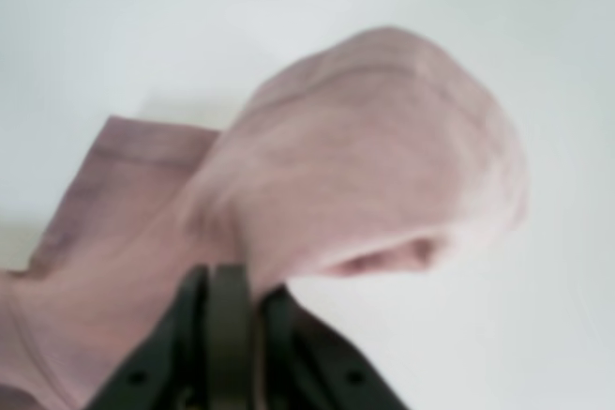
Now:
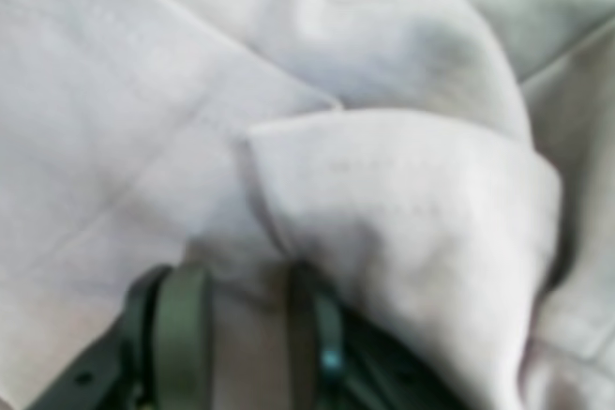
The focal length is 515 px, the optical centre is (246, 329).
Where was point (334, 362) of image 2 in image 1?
moved
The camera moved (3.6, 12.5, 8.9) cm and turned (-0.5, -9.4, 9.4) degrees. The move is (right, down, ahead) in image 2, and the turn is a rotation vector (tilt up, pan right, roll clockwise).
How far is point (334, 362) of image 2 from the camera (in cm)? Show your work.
In image 1: it moved, so can't triangulate
Depth by eye ≈ 8.3 cm
